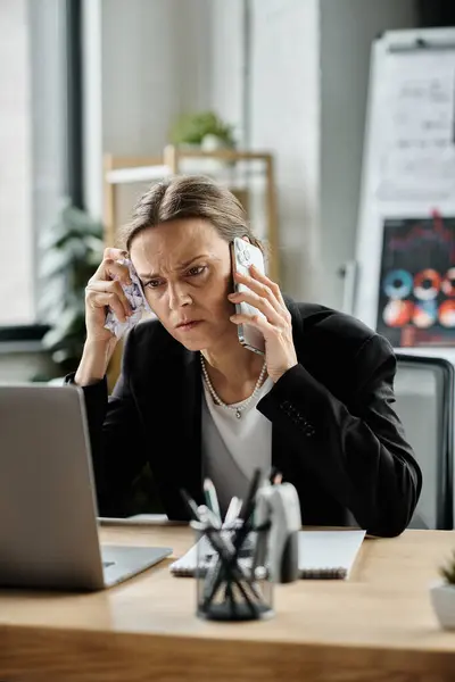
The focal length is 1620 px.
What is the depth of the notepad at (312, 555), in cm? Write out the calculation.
Edge pixels: (172, 562), (355, 562)
Physical span across the line of sight ≈ 19.2 cm
Span in pixels = 355 - 172 = 183 px
Depth = focal length · physical span / span in pixels = 1620 · 19.2 / 183 = 170.0 cm
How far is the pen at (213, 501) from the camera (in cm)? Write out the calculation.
Edge pixels: (208, 478), (218, 524)
Physical span across the line of sight ≈ 4.6 cm
Span in pixels = √((218 - 208)² + (524 - 478)²) = 47 px
Depth = focal length · physical span / span in pixels = 1620 · 4.6 / 47 = 158.6 cm
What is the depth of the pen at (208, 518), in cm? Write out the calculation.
Edge pixels: (197, 510), (220, 527)
Physical span across the line of sight ≈ 2.7 cm
Span in pixels = √((220 - 197)² + (527 - 510)²) = 29 px
Depth = focal length · physical span / span in pixels = 1620 · 2.7 / 29 = 150.8 cm
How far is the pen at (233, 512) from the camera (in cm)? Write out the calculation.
Edge pixels: (236, 497), (225, 528)
Physical span across the line of sight ≈ 3.2 cm
Span in pixels = √((236 - 225)² + (528 - 497)²) = 33 px
Depth = focal length · physical span / span in pixels = 1620 · 3.2 / 33 = 157.1 cm
